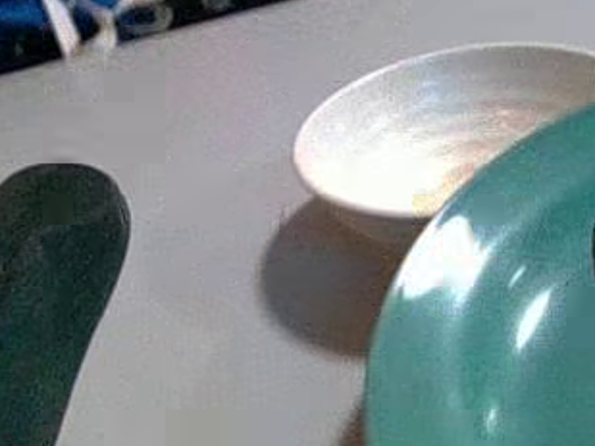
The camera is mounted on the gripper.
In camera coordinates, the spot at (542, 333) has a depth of 238 millimetres.
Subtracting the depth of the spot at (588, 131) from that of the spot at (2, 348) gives -190 millimetres.
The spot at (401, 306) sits 230 millimetres from the camera.
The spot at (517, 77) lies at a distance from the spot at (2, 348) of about 328 millimetres.
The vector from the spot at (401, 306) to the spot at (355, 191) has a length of 126 millimetres.
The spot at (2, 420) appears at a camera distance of 73 millimetres.
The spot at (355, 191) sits 349 millimetres from the camera.
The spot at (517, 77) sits 362 millimetres from the camera.
